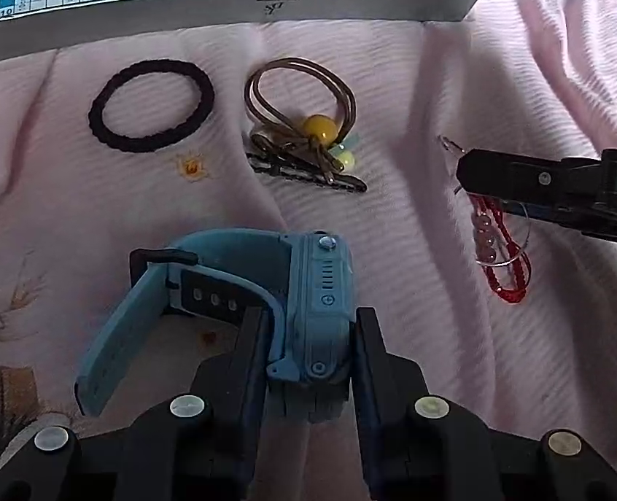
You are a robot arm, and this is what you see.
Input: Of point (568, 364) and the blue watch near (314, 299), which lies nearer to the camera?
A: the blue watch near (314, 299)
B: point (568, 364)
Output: A: the blue watch near (314, 299)
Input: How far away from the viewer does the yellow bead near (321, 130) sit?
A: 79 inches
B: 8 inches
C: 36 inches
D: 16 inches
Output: B: 8 inches
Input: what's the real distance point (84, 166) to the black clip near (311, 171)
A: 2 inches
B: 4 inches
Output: B: 4 inches
